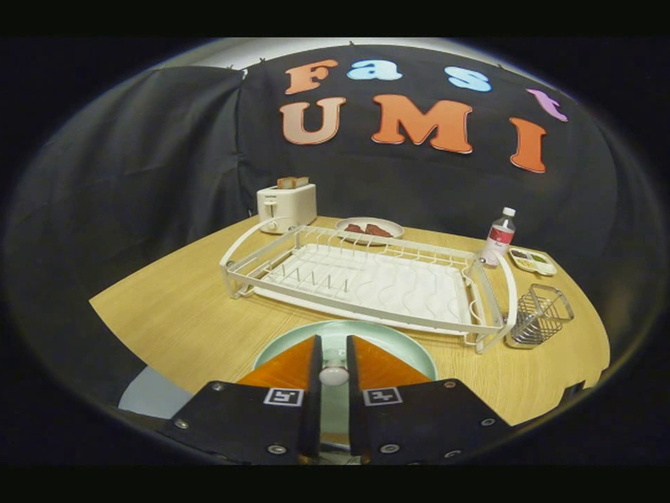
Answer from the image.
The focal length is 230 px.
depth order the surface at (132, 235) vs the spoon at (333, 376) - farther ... The surface at (132, 235).
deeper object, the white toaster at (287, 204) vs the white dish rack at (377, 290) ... The white toaster.
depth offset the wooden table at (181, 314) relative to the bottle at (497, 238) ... -5.5 inches.
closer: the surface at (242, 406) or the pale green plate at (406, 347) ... The surface at (242, 406).
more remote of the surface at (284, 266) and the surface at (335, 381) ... The surface at (284, 266).
